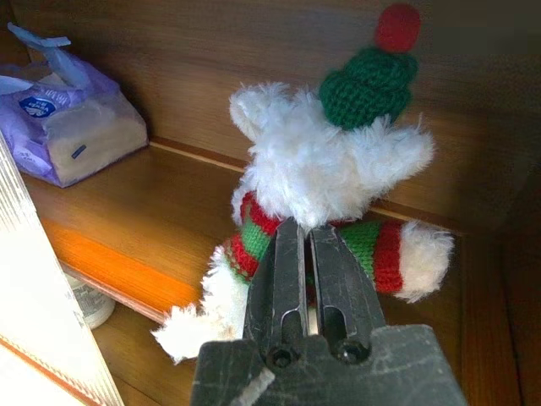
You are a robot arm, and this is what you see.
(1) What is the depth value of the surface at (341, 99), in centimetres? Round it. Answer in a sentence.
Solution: Looking through the camera, the surface at (341, 99) is about 11 cm away.
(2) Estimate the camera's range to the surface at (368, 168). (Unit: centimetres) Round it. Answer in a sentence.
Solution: Along the camera's viewing axis, the surface at (368, 168) is 11 cm out.
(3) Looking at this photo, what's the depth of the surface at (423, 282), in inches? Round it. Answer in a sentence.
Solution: From the lens, the surface at (423, 282) is about 5 in away.
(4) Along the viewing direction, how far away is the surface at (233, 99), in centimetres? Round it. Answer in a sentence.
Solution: Seen from the camera, the surface at (233, 99) lies at a depth of 13 cm.
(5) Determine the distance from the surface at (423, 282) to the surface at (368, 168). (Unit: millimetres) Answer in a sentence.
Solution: The surface at (423, 282) and the surface at (368, 168) are 44 mm apart.
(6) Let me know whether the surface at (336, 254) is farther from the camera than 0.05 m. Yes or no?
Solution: Yes
